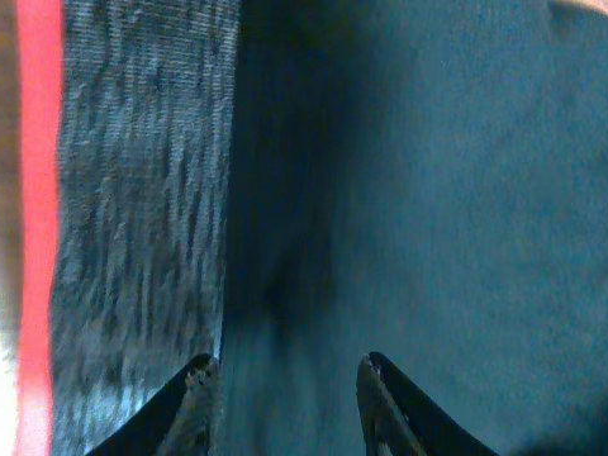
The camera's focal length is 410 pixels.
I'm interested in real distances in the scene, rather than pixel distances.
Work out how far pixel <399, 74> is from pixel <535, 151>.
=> 0.058 metres
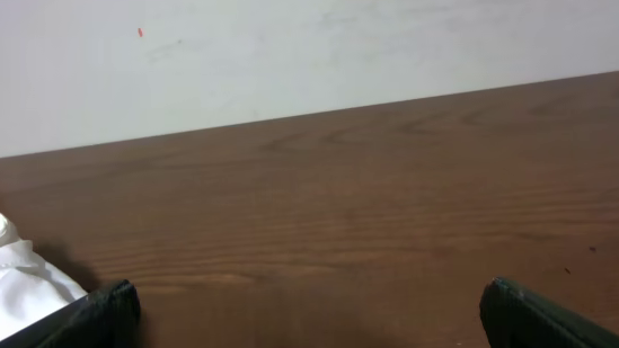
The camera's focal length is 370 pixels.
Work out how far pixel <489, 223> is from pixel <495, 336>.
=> 0.285 metres
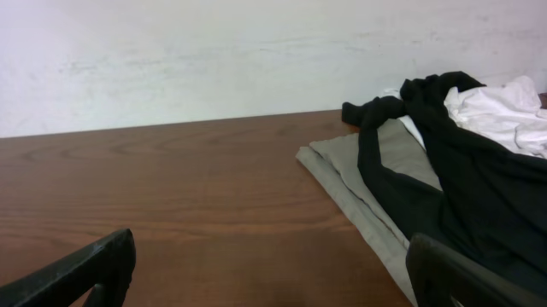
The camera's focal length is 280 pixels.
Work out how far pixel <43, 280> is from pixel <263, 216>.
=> 0.293 metres
